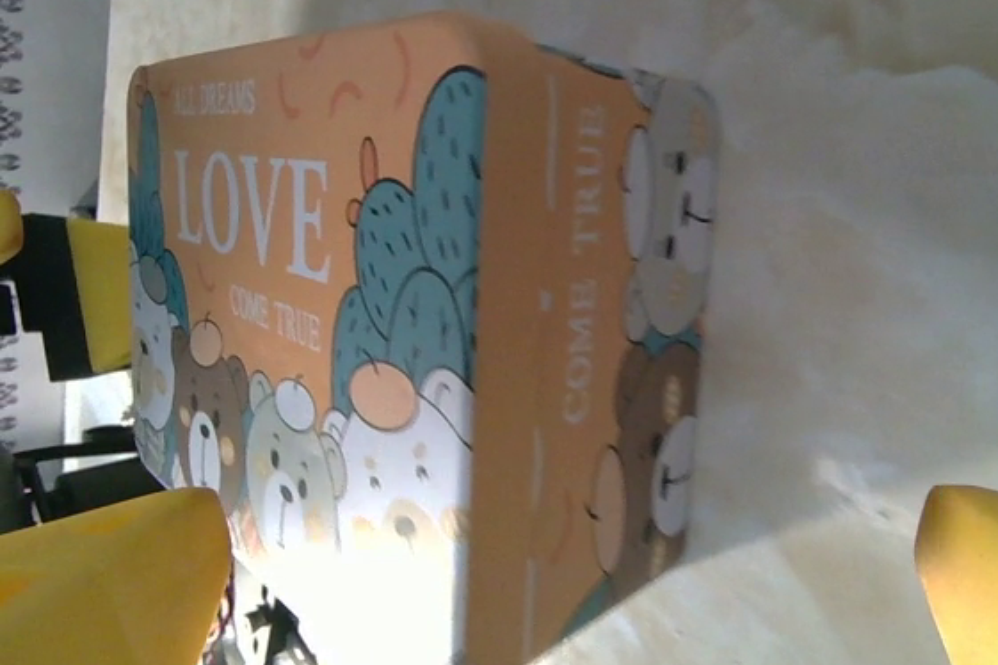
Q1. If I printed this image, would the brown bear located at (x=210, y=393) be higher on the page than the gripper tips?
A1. Yes.

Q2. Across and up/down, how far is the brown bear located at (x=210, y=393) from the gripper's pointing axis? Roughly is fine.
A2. Left by 10 centimeters, down by 4 centimeters.

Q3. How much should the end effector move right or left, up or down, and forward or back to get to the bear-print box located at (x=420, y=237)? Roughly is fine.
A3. Left by 3 centimeters, up by 3 centimeters, forward by 4 centimeters.

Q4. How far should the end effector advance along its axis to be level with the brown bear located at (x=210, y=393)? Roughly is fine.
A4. 8 centimeters.

